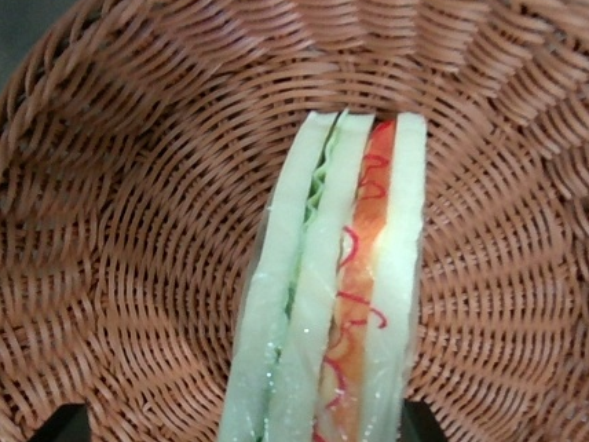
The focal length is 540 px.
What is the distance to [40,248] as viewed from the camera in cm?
22.1

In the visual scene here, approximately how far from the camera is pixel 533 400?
236 millimetres

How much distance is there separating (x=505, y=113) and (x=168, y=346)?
181mm

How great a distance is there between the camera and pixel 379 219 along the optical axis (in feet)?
0.578

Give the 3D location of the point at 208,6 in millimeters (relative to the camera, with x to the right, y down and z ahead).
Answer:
(-31, -77, 197)

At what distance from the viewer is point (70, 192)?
0.225 meters

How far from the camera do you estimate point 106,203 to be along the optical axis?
24.0 cm

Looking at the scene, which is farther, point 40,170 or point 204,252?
point 204,252

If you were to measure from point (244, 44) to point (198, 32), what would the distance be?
0.019m

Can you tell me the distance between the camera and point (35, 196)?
0.213 m

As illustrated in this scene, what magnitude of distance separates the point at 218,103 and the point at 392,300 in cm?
11.8

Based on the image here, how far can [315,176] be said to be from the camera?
190mm

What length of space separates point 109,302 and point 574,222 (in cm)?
20.7

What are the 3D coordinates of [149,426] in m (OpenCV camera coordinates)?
(-0.070, 0.099, 0.254)

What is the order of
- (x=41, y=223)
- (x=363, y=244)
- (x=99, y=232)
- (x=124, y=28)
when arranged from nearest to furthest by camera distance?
(x=363, y=244) < (x=124, y=28) < (x=41, y=223) < (x=99, y=232)

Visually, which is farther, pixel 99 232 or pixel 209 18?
pixel 99 232

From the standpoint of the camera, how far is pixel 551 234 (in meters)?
0.224
